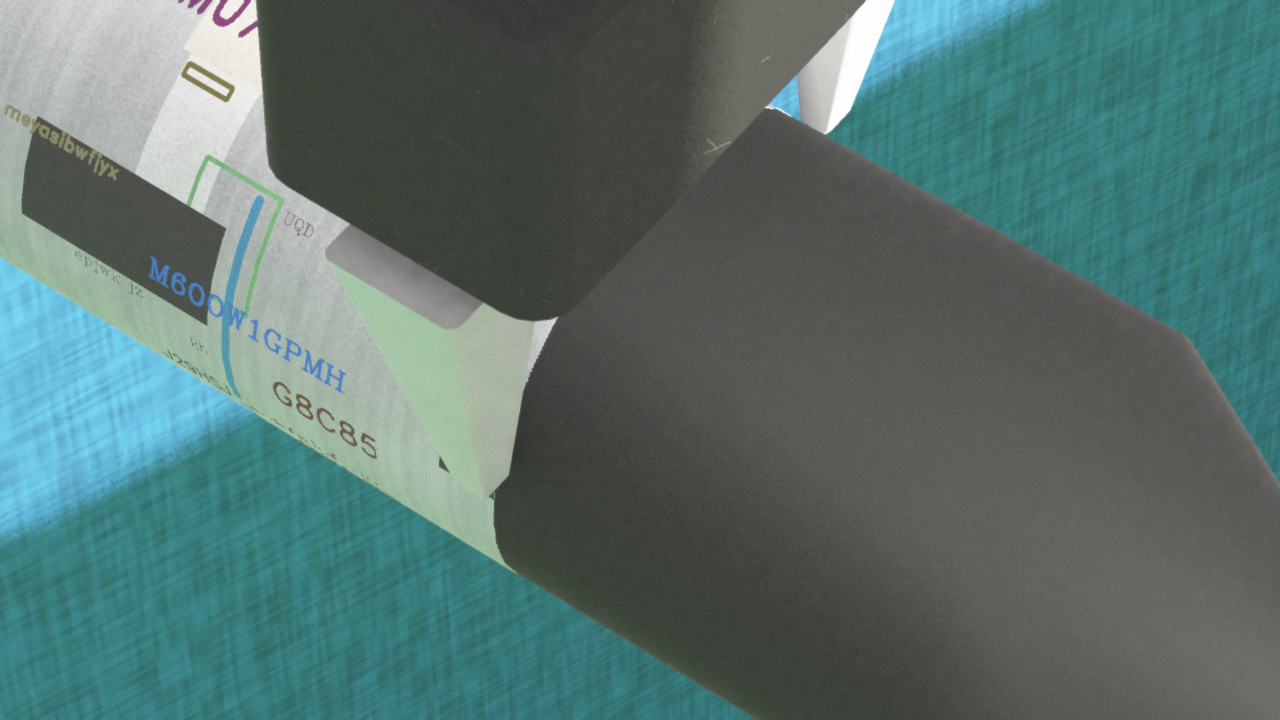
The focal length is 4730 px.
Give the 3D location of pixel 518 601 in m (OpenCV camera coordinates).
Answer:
(-0.039, 0.077, 1.514)

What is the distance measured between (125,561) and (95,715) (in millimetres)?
65

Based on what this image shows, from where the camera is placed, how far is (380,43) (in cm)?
64.1

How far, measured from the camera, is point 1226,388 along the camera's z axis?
1.700 m

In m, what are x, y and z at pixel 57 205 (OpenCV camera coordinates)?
(-0.096, -0.026, 0.783)

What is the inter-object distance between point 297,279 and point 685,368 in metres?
0.069

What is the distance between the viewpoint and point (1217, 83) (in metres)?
1.562

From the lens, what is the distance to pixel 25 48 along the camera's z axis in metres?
0.778

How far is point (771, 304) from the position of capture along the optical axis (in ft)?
2.402

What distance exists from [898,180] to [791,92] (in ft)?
2.165

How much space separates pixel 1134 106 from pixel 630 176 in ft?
2.935

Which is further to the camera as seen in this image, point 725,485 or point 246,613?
point 246,613

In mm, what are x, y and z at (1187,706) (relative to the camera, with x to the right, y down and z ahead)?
(83, 53, 719)

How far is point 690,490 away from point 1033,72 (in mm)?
777

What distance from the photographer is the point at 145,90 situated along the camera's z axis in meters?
0.769

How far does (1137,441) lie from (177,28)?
0.563ft

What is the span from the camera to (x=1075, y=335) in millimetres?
731

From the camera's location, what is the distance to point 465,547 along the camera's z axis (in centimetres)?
147.6

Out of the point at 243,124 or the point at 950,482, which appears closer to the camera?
the point at 950,482

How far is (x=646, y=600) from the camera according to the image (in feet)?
2.450

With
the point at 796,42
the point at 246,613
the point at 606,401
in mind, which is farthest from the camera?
the point at 246,613

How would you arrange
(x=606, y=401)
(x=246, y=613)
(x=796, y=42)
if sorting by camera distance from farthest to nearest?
(x=246, y=613) > (x=606, y=401) > (x=796, y=42)
